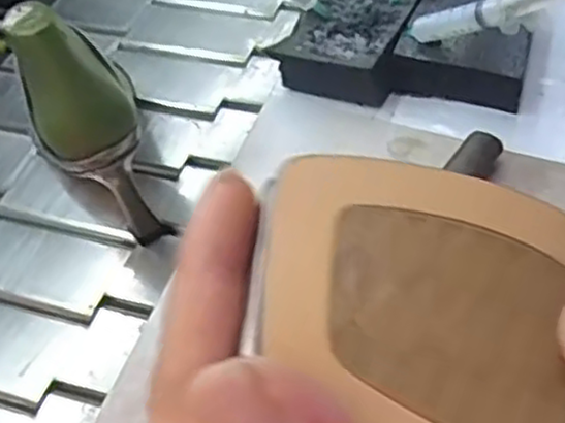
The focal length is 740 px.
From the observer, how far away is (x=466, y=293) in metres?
0.16

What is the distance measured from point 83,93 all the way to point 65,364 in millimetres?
174

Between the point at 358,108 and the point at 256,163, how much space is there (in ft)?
0.26

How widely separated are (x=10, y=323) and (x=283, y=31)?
32.5cm

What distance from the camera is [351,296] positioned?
155 millimetres

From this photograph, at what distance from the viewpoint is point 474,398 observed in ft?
0.49

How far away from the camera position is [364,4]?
1.723 feet

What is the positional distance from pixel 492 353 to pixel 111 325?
0.39 meters

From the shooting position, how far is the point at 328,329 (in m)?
0.15

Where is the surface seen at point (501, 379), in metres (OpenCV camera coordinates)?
(0.048, 0.037, 0.155)

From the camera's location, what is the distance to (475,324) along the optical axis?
15.9 cm

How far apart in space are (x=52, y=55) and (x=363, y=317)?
1.135ft

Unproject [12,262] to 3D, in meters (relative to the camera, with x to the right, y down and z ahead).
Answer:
(-0.188, 0.038, 0.568)

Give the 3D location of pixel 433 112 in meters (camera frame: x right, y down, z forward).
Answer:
(0.103, -0.067, 0.493)

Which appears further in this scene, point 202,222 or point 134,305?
point 134,305

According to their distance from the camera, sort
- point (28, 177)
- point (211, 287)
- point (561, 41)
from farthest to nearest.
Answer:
point (28, 177), point (561, 41), point (211, 287)

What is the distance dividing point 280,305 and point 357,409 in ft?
0.09

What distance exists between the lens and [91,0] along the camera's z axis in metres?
0.75

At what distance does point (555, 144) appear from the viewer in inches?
17.73

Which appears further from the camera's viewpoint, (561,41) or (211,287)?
(561,41)

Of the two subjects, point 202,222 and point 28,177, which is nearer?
point 202,222

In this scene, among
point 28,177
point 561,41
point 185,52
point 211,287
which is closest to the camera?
point 211,287

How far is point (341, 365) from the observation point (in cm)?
14.7
